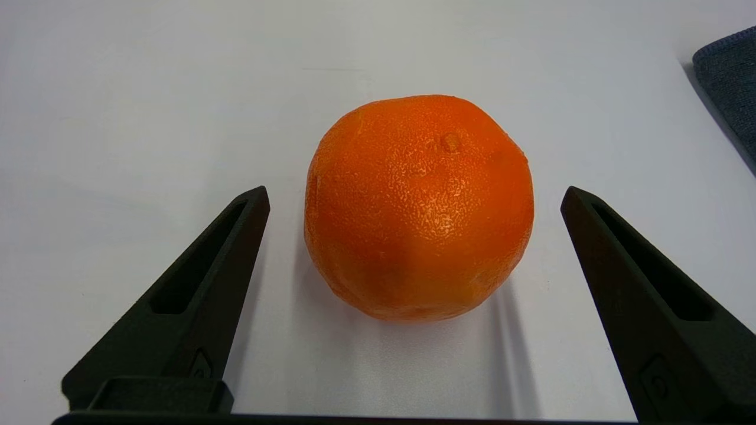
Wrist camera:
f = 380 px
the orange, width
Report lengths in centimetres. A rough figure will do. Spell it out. Seven centimetres
